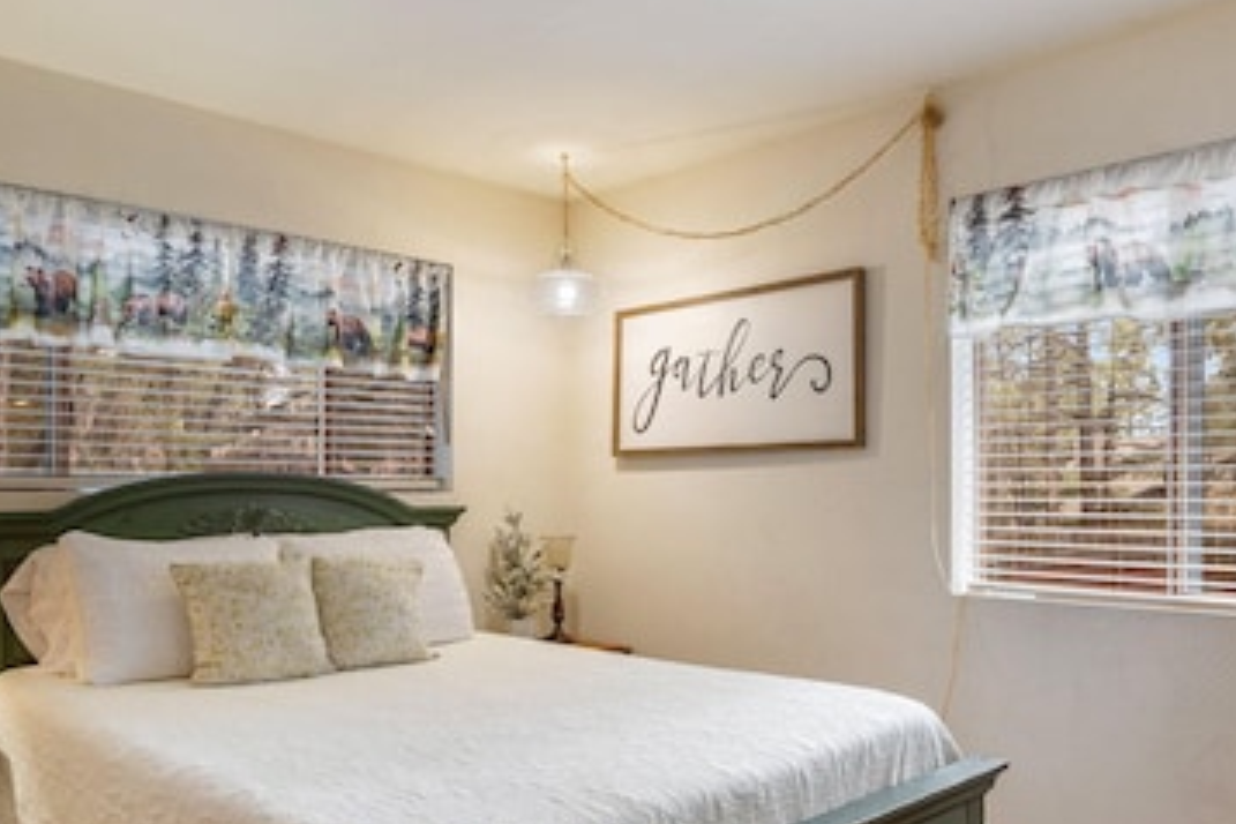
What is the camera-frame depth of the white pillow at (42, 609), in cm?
310.2
